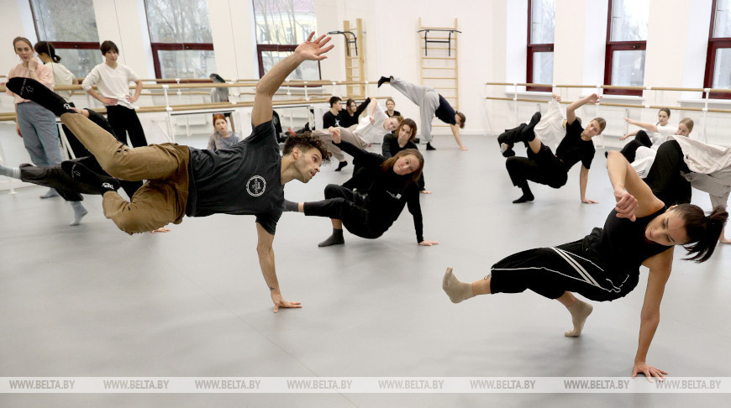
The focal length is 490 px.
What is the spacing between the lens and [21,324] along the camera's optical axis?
2.67 meters

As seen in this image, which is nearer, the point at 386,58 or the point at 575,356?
the point at 575,356

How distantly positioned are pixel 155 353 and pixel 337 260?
1472 millimetres

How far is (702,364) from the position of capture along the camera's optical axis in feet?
7.02

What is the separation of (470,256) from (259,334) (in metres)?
1.66

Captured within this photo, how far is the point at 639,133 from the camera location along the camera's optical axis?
4707 mm

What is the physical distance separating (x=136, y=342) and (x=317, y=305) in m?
0.96

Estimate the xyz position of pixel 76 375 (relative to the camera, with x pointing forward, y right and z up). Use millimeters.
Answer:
(2178, -1294, -770)

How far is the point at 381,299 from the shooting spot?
9.42 ft

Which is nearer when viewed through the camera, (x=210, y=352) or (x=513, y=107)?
(x=210, y=352)

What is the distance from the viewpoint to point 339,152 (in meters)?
6.07

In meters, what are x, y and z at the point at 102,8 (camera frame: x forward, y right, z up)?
(6.71, -3.63, 2.70)

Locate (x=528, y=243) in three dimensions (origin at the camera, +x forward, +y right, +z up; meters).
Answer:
(3.75, 1.26, -0.31)

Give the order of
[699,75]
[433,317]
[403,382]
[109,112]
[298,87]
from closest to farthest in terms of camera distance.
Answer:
[403,382], [433,317], [109,112], [699,75], [298,87]

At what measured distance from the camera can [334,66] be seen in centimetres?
1031

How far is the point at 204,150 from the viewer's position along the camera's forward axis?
95.6 inches

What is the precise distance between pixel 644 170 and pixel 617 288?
8.36 ft

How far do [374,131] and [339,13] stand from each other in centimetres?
431

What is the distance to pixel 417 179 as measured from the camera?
11.7ft

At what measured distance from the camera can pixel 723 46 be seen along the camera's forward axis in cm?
712

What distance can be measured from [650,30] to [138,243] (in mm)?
7741

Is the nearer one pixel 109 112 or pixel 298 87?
pixel 109 112

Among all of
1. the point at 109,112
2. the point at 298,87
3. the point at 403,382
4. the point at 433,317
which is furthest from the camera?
the point at 298,87
